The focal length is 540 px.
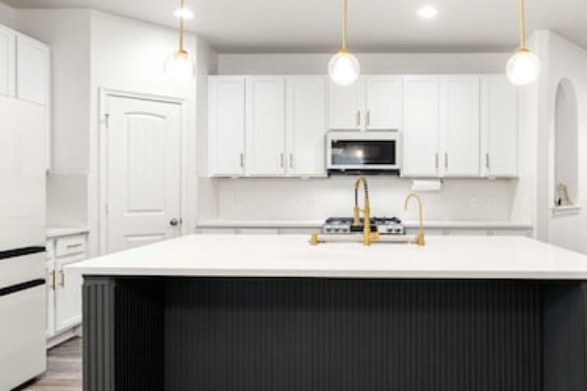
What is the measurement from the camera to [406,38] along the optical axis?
195 inches

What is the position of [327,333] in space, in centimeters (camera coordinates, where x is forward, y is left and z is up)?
(259, -17, -66)

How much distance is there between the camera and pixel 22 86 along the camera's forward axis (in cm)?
417

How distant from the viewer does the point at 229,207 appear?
5.74 metres

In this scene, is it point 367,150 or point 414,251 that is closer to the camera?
point 414,251

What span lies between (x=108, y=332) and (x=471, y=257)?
4.94ft

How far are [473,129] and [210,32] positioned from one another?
2.60 metres

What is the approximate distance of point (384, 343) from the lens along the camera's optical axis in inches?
101

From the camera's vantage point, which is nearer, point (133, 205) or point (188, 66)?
point (188, 66)

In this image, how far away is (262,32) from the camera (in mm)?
4951

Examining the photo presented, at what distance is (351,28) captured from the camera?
4761 millimetres

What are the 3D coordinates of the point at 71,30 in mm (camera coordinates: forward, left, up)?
(4495, 1743, 1312)

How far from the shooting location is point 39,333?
3.45 meters

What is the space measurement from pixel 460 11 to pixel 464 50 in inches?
46.8

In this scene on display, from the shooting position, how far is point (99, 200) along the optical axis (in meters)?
4.51

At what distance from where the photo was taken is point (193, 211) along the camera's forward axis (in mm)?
5085

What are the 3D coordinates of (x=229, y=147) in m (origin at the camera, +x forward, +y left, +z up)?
(5.38, 0.61, 0.47)

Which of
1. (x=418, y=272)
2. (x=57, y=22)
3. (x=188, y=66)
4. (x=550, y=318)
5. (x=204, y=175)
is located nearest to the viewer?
(x=418, y=272)

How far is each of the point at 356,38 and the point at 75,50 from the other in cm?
239

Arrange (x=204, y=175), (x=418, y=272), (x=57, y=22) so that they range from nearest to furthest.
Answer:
(x=418, y=272), (x=57, y=22), (x=204, y=175)

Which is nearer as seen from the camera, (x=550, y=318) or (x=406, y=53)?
(x=550, y=318)

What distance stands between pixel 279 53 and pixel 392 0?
6.14 feet

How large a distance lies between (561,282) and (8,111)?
2.94m
